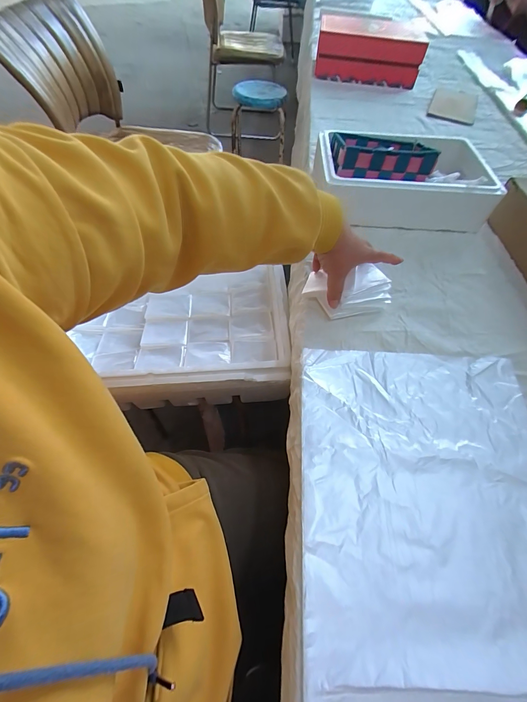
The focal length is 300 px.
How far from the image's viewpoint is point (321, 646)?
27.2cm

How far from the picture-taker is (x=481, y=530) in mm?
323

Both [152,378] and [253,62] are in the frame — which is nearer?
[152,378]

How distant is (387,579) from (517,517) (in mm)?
162

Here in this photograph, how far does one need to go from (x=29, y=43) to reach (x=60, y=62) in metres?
0.078

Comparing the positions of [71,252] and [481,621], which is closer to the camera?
[71,252]

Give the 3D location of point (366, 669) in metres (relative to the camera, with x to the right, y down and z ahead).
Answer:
(0.092, 0.283, 0.267)

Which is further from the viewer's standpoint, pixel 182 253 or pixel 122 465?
pixel 182 253

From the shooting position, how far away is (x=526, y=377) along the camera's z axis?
42.7 cm

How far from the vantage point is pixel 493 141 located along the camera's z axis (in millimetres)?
767

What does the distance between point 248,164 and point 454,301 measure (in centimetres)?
39.4

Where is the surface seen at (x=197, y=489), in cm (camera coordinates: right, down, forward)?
(-7.9, 16.5, 35.9)

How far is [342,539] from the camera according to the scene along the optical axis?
1.043ft

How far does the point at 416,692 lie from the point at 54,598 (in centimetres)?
31.2

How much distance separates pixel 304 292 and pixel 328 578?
0.374 m

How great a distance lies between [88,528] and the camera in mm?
167

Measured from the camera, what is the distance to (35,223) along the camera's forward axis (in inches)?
6.68

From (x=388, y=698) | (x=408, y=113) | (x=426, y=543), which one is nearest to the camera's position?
(x=388, y=698)

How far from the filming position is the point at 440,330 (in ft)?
1.519

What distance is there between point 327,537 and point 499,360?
34.1 cm

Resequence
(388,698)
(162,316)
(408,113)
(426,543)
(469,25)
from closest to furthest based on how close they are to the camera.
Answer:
1. (388,698)
2. (426,543)
3. (162,316)
4. (408,113)
5. (469,25)

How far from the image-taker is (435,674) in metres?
0.266

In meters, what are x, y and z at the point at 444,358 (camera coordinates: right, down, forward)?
(0.258, 0.011, 0.429)
